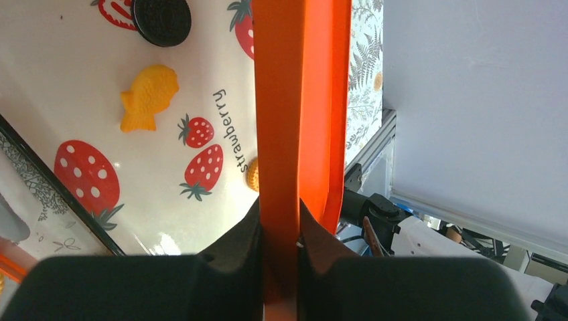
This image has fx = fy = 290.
For this photo, is the black cookie seen at (161, 21) or the spot at (529, 250) closer to the camera? Reply in plain English.
Answer: The black cookie seen at (161, 21) and the spot at (529, 250) differ in depth, and the closer of them is the black cookie seen at (161, 21).
what is distance of the spot at (483, 57) to the camera
I need it in inches. Reply in plain English.
Answer: The spot at (483, 57) has a depth from the camera of 22.1 inches.
Camera-to-spot at (83, 206) range (inches)? Reply in plain English.
Answer: The spot at (83, 206) is at a depth of 9.0 inches.
Which is the closer of the two, the spot at (119, 28) or the spot at (433, 92)? Reply in plain English.
Answer: When the spot at (119, 28) and the spot at (433, 92) are compared by distance to the camera, the closer is the spot at (119, 28).
